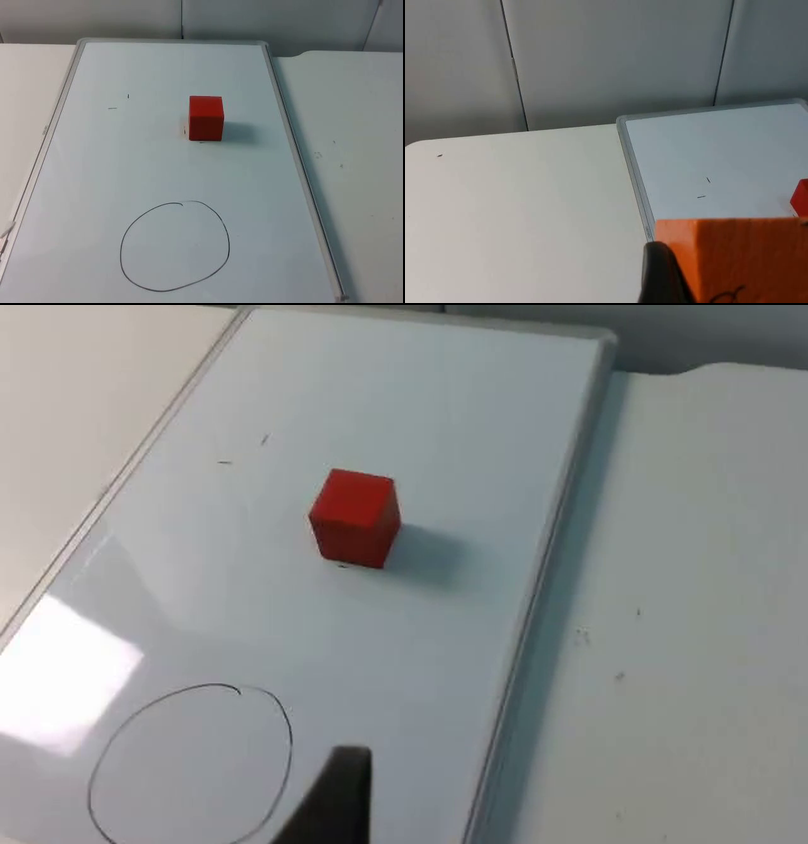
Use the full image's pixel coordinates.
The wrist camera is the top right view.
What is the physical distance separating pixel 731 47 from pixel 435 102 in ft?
1.93

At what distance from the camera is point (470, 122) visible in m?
0.82

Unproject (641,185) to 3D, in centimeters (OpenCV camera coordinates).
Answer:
(5.5, 4.4, 64.2)

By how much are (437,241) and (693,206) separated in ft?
1.27

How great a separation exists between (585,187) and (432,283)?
263mm

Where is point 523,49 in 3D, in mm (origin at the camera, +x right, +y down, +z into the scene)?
(-157, -202, 720)

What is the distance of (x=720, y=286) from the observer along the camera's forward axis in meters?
0.10

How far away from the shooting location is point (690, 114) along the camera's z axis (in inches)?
31.08

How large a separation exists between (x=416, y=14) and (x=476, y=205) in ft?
1.12

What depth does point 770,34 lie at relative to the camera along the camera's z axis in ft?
2.42

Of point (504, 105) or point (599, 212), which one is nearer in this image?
point (599, 212)

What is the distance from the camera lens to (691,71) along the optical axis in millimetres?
778

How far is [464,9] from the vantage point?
66.3cm

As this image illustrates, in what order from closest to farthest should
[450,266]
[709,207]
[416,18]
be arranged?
1. [450,266]
2. [709,207]
3. [416,18]

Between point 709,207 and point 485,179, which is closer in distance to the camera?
point 709,207

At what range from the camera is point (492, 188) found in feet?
2.15

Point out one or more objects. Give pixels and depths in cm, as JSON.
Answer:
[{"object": "orange cube", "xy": [738, 259], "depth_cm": 9.7}]

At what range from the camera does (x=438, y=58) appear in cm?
71.6
